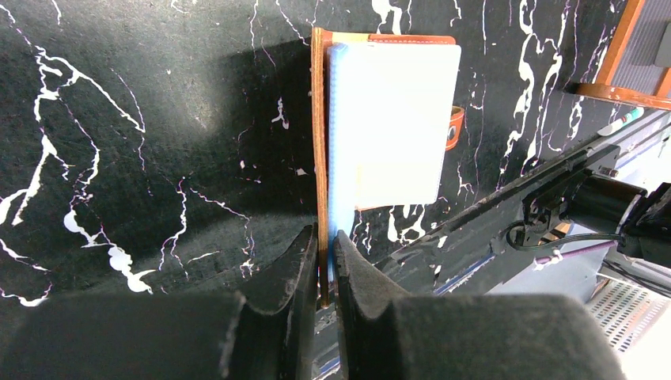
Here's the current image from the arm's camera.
From pixel (283, 196), how far is pixel (499, 81)?
[a] 109.4 cm [b] 34.2 cm [c] 61.2 cm [d] 19.1 cm
[d]

ok so pixel (322, 20) and pixel (559, 61), which one is further away from the camera in this shot
[a] pixel (559, 61) [b] pixel (322, 20)
[a]

From the camera's point of view, is pixel (391, 115) more than 40 cm away?
[a] Yes [b] No
[b]

